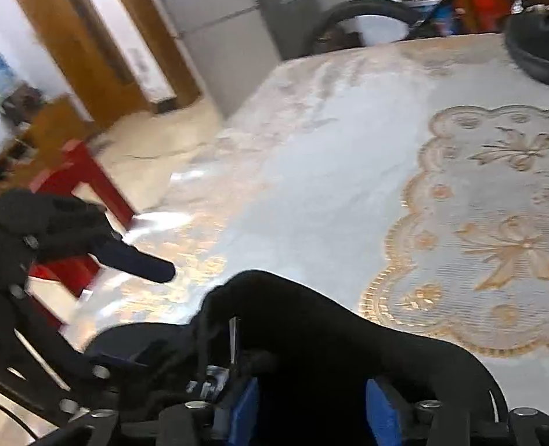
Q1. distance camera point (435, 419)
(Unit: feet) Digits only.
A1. 0.3

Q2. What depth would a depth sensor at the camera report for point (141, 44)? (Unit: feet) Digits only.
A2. 10.0

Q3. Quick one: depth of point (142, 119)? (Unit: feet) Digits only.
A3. 12.1

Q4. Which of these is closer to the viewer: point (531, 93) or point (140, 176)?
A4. point (531, 93)

